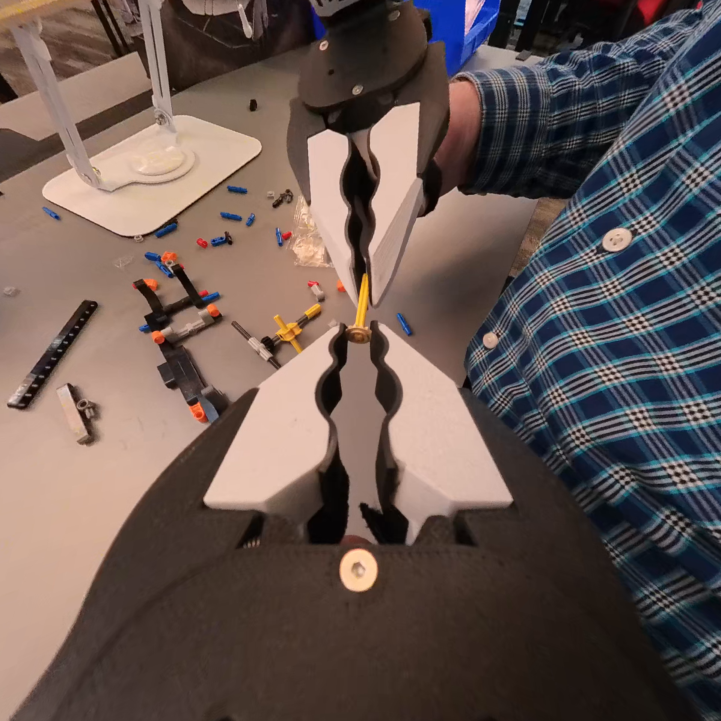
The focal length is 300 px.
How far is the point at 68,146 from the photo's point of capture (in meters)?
0.302

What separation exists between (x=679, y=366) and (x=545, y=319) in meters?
0.050

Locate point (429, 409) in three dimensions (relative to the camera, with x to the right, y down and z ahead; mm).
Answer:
(20, 14, 86)

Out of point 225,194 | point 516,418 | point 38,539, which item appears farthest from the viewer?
point 225,194

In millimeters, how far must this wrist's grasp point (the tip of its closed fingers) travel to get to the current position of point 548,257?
105

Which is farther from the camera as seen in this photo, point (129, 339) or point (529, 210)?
point (529, 210)

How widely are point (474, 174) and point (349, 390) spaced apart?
0.677 ft

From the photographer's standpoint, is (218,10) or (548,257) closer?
(548,257)

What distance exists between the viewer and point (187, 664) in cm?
4.0

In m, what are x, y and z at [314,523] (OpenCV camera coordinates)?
(-0.030, 0.106, 0.197)

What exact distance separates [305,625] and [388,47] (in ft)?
0.749

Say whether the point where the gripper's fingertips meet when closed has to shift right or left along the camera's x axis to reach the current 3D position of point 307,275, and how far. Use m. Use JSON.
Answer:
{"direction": "left", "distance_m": 0.054}

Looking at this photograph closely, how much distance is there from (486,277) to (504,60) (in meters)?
0.579

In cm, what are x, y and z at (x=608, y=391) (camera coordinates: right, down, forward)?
(9.6, 1.2, 11.7)

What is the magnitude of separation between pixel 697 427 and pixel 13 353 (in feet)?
1.417

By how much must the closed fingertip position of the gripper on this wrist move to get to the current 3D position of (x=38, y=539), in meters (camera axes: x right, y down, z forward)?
(-0.203, 0.128, 0.039)

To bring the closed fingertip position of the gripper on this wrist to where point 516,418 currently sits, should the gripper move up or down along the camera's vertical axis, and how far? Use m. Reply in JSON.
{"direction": "down", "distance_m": 0.047}

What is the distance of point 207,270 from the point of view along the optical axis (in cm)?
30.4

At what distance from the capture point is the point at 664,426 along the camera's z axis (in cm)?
10.7

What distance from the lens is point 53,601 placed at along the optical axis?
6.93 inches

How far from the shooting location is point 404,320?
0.282 metres

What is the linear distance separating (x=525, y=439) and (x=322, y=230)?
0.157 m

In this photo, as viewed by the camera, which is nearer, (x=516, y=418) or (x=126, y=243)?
(x=516, y=418)

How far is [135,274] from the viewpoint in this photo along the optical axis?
29.8cm

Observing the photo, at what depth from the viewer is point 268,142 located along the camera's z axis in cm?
42.2

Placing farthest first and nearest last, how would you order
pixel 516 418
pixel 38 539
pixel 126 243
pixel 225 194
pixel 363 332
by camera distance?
pixel 225 194 > pixel 126 243 > pixel 38 539 > pixel 516 418 > pixel 363 332

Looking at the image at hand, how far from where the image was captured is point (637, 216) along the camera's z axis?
0.416ft
